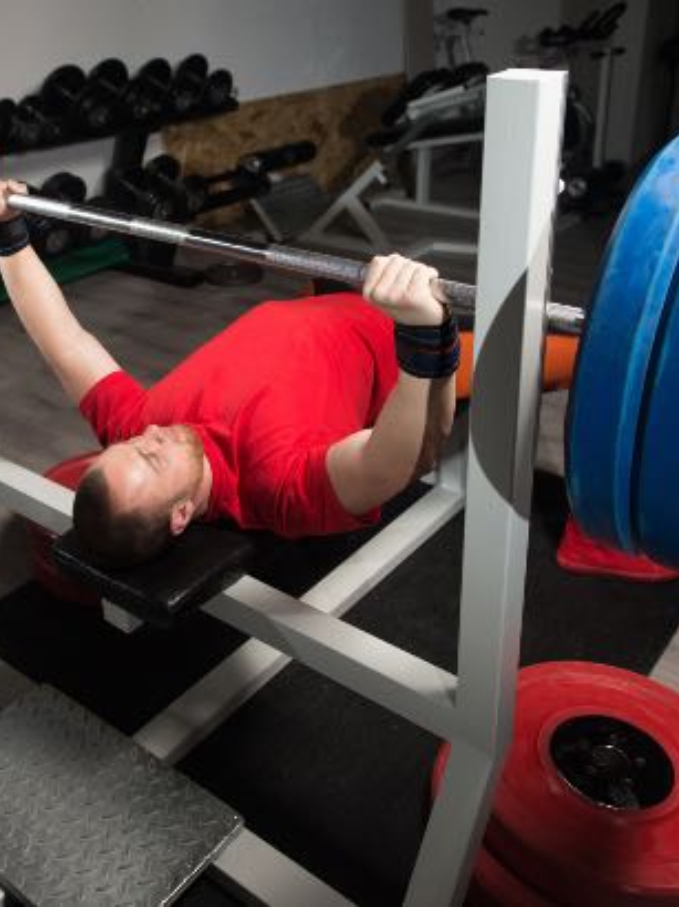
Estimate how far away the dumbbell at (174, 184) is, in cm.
329.5
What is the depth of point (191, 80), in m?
3.551
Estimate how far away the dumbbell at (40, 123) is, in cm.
311.3
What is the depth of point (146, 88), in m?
3.453
